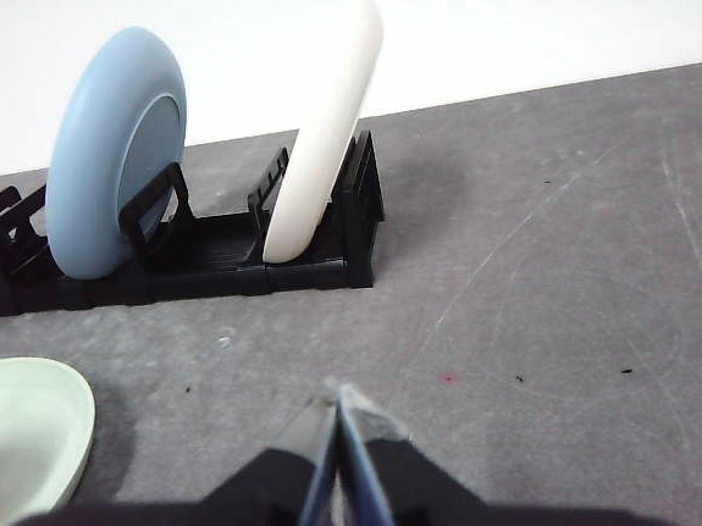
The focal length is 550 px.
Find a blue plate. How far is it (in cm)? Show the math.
Position in the image: (111, 171)
Endpoints: (62, 271), (164, 44)
Span in the image = √((164 − 62)² + (271 − 44)²) = 249 px
Real span ≈ 18.0 cm
Distance from the camera = focal length × real span ÷ span in the image = 550 × 18.0 ÷ 249 = 39.8 cm
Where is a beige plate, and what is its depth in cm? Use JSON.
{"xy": [324, 136], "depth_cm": 31.3}
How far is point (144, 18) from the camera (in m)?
0.717
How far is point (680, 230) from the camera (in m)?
0.378
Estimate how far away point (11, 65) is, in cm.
77.3
